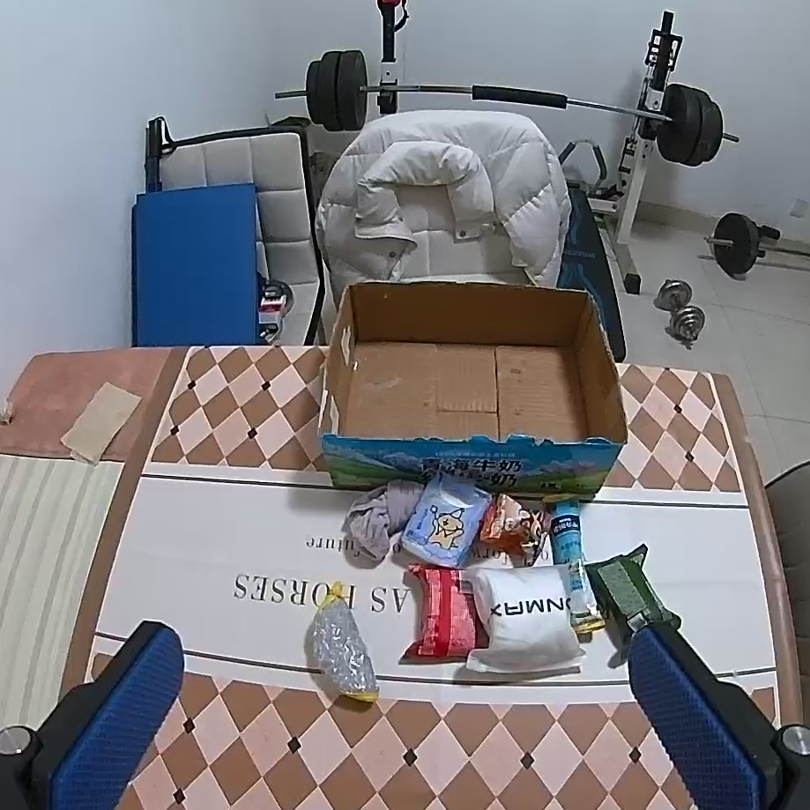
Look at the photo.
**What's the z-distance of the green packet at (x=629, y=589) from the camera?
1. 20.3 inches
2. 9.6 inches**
1

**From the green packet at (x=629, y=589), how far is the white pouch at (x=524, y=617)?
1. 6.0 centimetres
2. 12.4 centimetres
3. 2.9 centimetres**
2

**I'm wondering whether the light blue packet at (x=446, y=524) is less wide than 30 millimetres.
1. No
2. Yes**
1

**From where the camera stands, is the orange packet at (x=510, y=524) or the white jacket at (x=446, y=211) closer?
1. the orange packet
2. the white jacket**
1

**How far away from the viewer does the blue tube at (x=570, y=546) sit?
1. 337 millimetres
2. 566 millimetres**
2

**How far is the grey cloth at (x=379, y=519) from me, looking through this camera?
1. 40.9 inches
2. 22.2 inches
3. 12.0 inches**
2

